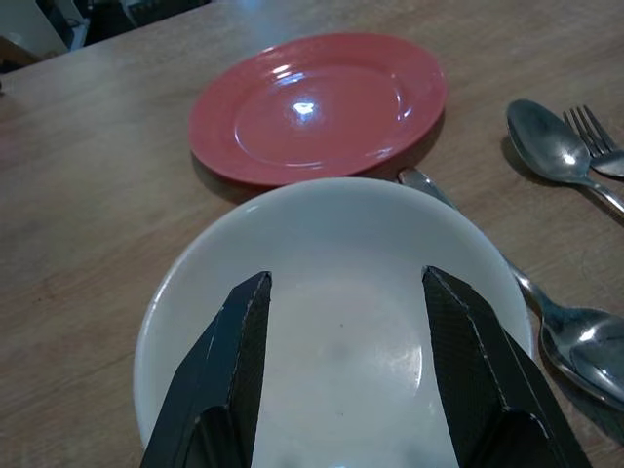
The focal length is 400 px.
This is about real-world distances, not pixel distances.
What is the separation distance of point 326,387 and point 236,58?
370 millimetres

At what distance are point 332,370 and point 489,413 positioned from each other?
0.420 feet

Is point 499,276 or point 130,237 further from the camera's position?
point 130,237

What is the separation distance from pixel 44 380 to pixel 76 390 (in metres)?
0.02

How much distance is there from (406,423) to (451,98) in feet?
0.80

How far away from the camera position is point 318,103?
0.34 meters

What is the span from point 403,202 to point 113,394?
0.596 feet

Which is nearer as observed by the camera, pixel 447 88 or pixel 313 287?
pixel 313 287

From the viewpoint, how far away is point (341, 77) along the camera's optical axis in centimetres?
35.1

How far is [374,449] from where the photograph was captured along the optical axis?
165mm

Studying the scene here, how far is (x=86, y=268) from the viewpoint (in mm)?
271

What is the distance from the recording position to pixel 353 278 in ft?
0.69

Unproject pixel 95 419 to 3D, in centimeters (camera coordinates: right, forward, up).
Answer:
(-11.5, 20.4, -9.7)

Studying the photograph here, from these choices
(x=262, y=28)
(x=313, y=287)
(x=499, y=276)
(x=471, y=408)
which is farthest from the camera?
(x=262, y=28)

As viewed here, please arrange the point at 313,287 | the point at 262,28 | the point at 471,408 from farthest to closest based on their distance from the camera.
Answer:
the point at 262,28 > the point at 313,287 > the point at 471,408

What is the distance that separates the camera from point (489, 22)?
36.7 cm

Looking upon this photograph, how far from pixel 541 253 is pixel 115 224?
28.1 centimetres

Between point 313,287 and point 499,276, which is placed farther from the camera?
point 313,287

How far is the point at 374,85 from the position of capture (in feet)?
1.10

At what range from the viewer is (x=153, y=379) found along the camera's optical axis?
163mm

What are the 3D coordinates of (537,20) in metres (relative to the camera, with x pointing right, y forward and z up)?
(0.195, 0.352, 0.188)

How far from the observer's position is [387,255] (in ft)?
0.65

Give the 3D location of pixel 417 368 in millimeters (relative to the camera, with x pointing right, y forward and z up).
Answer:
(45, 179, -61)
